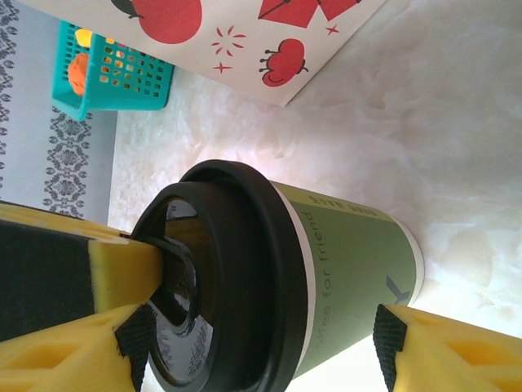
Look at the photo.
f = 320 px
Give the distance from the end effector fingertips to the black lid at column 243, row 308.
The fingertips are 0.9cm from the black lid at column 243, row 308.

